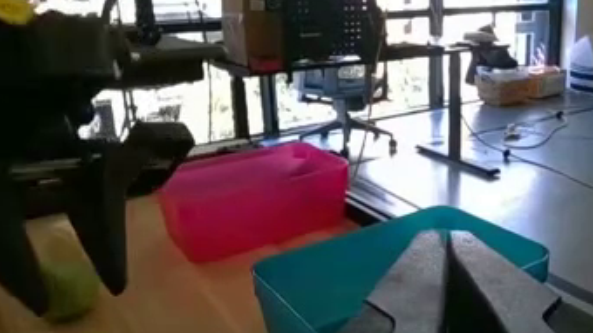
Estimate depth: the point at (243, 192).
563 millimetres from the camera.
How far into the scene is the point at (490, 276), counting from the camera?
Estimated at 79 millimetres.
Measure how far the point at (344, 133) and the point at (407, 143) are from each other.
Close to 468 millimetres.
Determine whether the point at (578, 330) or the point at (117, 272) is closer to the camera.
Should be the point at (578, 330).
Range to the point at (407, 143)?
Looks like 4107 millimetres.
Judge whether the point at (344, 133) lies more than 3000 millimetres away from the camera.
yep
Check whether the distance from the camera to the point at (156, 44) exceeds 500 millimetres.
yep
